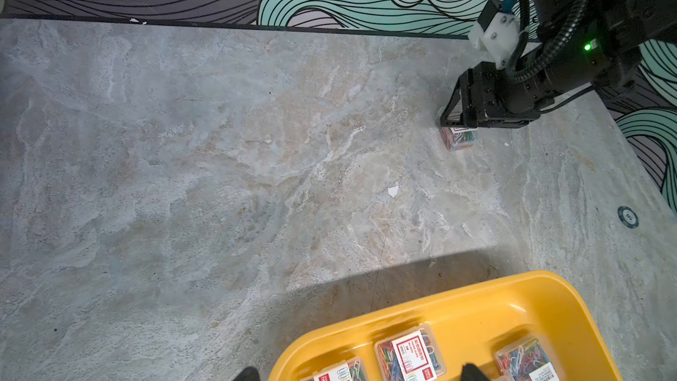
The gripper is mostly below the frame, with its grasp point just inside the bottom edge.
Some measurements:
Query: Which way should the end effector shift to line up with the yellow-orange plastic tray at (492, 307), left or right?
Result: right
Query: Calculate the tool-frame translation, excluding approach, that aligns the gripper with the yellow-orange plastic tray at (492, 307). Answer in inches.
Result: 6.9 inches right; 5.9 inches down
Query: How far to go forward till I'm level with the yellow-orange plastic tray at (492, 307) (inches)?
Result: 7.6 inches
